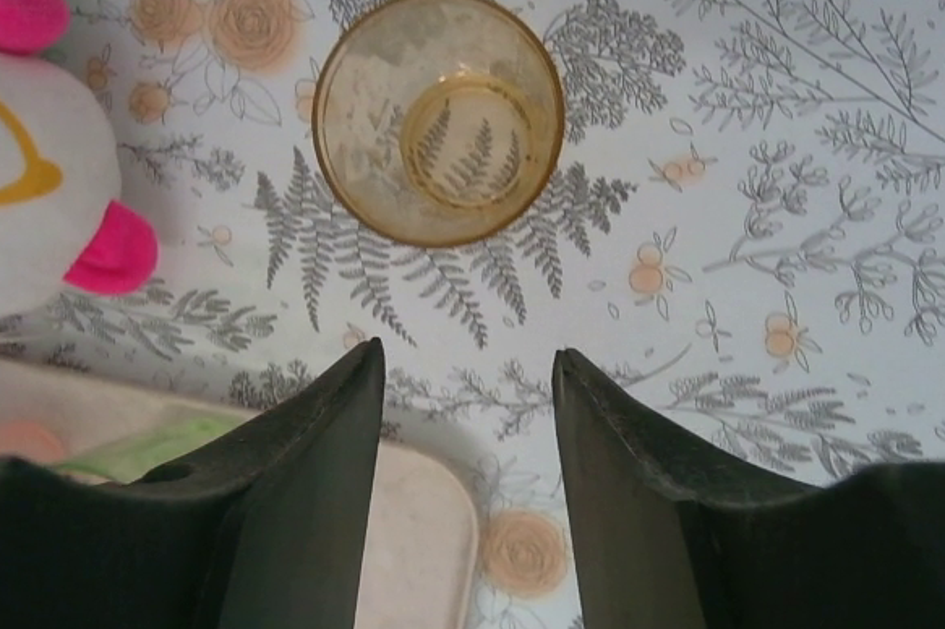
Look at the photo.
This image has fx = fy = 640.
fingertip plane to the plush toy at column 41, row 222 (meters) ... 0.08
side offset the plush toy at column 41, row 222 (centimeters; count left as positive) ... 15
